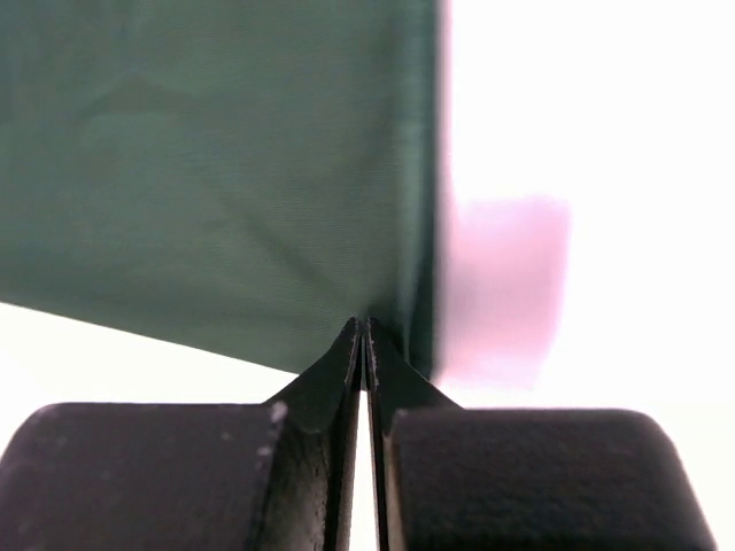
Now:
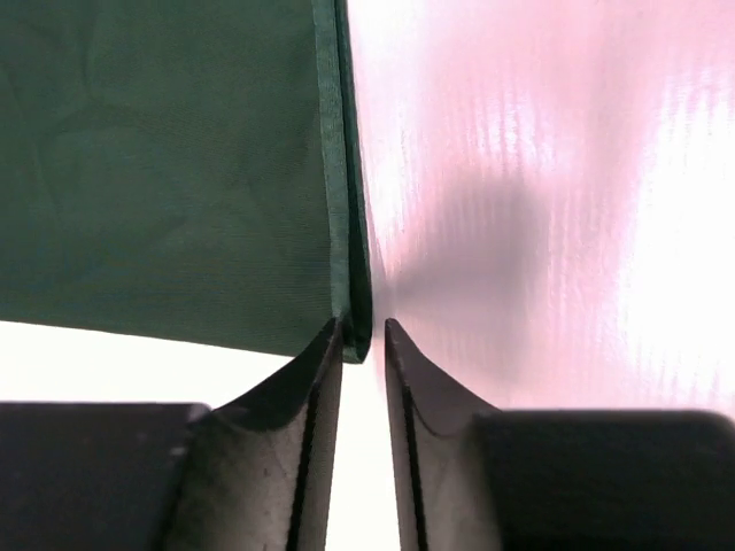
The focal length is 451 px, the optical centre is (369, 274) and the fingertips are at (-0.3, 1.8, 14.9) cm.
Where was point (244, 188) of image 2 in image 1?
[299, 192]
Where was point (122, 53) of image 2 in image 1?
[171, 27]
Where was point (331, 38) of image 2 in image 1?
[423, 26]
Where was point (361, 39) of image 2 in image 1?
[456, 32]
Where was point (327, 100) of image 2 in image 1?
[412, 100]
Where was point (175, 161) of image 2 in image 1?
[222, 155]
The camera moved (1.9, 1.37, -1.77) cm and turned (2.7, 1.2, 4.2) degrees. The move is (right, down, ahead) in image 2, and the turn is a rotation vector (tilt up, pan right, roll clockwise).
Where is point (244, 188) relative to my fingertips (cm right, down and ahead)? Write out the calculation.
Same point in image 1: (299, 192)
Lens distortion: small
Without the rotation = (299, 192) rotated by (-2.7, -1.2, -4.2) degrees = (285, 219)
Disparity in x = 285 - 244 = 41 px
Pixels from centre = 285 - 369 = -84 px
Depth = (focal length * move right - pixels from centre * move ahead) / disparity = (451 * 1.9 - (-84) * (-1.77)) / 41 = (856.9 - 148.68) / 41 = 708.22 / 41 = 17.3 cm
Right of the camera = (x - centre x) * depth / focal length = (244 - 369) * 17.3 / 451 = -4.8 cm
Down from the camera = (y - centre y) * depth / focal length = (188 - 274) * 17.3 / 451 = -3.3 cm
From the fingertips = (right, down, depth) - fingertips = (-4.8, -3.3, 17.3) - (-0.3, 1.8, 14.9) = (-4.5, -5.1, 2.4) cm
If I closed now, would that point be between the fingertips? no
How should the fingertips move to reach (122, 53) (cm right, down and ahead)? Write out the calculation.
Same point in image 1: (171, 27)
Lens distortion: small
Without the rotation = (171, 27) rotated by (-2.7, -1.2, -4.2) degrees = (148, 67)
Disparity in x = 148 - 122 = 26 px
Pixels from centre = 148 - 369 = -221 px
Depth = (focal length * move right - pixels from centre * move ahead) / disparity = (451 * 1.9 - (-221) * (-1.77)) / 26 = (856.9 - 391.17) / 26 = 465.73 / 26 = 17.9 cm
Right of the camera ≈ -9.9 cm
Down from the camera ≈ -8.9 cm
From the fingertips = (right, down, depth) - fingertips = (-9.9, -8.9, 17.9) - (-0.3, 1.8, 14.9) = (-9.6, -10.7, 3.0) cm
If I closed now, would that point be between the fingertips? no
